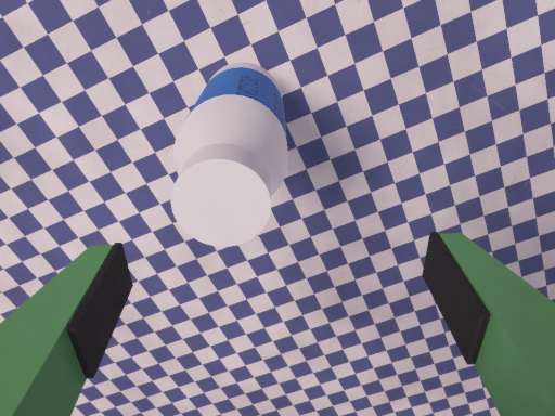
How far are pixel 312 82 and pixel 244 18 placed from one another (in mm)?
47

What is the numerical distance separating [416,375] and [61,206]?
0.295 meters

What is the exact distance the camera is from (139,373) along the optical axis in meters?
0.331

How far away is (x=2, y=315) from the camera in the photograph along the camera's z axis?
299 millimetres

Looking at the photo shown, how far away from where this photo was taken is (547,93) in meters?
0.227

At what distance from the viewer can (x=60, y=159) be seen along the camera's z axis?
241mm

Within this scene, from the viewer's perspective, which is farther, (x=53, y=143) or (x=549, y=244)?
(x=549, y=244)

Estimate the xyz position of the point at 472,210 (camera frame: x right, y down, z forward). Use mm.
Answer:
(124, 2, 262)

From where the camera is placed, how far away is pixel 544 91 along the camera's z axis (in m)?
0.226

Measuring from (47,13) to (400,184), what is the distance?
212 mm

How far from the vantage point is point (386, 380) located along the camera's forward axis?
33.9 centimetres

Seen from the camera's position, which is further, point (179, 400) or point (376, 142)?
point (179, 400)

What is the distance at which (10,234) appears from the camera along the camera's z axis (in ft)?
0.872

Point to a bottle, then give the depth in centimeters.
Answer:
[230, 157], 11.9 centimeters

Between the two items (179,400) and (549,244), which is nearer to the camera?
(549,244)

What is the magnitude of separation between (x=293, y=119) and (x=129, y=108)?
0.297 ft

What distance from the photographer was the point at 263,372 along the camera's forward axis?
0.332 metres

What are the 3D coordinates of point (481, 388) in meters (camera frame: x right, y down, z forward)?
(0.171, 0.151, 0.345)
